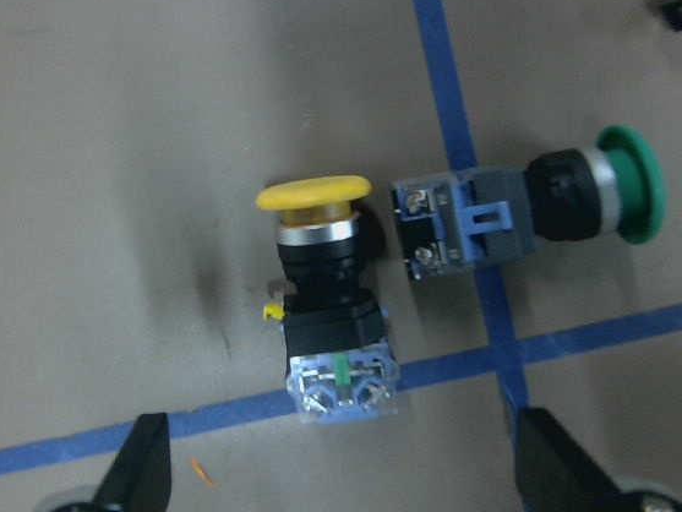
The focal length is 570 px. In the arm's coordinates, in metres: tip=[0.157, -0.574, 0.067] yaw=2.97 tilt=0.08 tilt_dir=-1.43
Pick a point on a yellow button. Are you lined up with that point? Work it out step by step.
Yellow button: at (303, 194)
Where the gripper would land: (334, 394)
Gap right in the image ≈ -0.009 m
Gap up in the image ≈ 0.065 m
Image right, in the arm's axes = (cos(yaw), sin(yaw)) = (cos(2.97), sin(2.97)) = (-0.985, 0.171)
Image up, in the arm's axes = (-sin(yaw), cos(yaw)) = (-0.171, -0.985)
Move = gap right × image right + gap up × image up = -0.009 × (-0.985, 0.171) + 0.065 × (-0.171, -0.985) = (-0.002, -0.066) m
Goal = tip + move = (0.157, -0.574) + (-0.002, -0.066) = (0.155, -0.640) m
Distance to move = √((-0.002)² + (-0.066)²) = 0.066 m
Lined up (within 0.02 m)? 0.066 ≥ 0.02, so no
